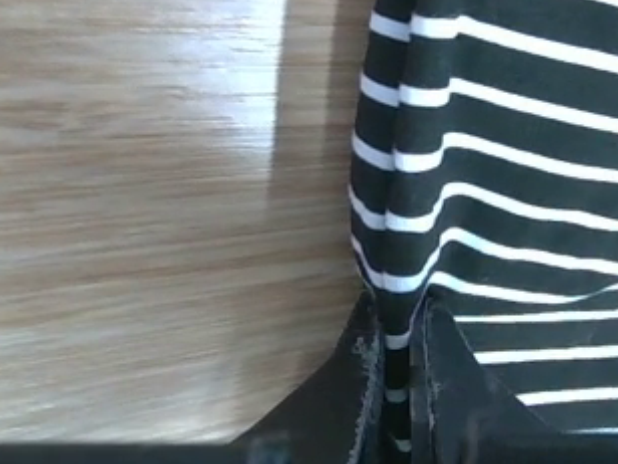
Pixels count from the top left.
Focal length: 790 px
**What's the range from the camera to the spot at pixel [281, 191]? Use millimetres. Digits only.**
133

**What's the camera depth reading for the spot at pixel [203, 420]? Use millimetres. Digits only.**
147

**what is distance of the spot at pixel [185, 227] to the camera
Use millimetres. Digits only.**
129

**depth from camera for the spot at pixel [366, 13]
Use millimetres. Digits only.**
126

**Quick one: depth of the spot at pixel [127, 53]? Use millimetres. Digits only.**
114

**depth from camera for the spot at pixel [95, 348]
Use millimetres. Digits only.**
132

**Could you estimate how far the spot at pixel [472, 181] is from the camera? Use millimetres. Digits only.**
135

